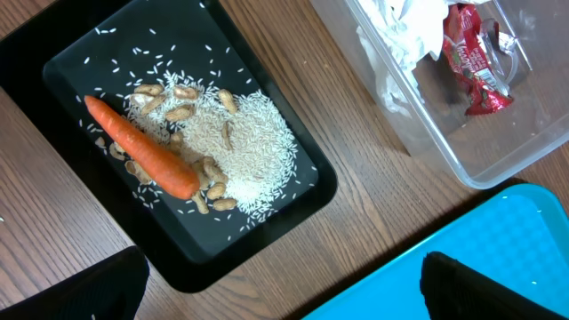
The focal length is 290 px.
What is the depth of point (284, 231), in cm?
28.4
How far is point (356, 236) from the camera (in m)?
0.32
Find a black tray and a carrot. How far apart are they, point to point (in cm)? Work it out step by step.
Black tray: pixel (182, 256), depth ≈ 30.5 cm
Carrot: pixel (164, 167), depth ≈ 26.2 cm
Gap across the image ≈ 9.5 cm
Depth gap = 30.5 - 26.2 = 4.3 cm
Total distance = √(gap across the image² + depth gap²) = √(9.5² + 4.3²) = 10.4 cm
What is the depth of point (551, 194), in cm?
31.2
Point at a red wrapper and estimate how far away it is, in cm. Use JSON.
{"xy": [491, 99], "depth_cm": 24.2}
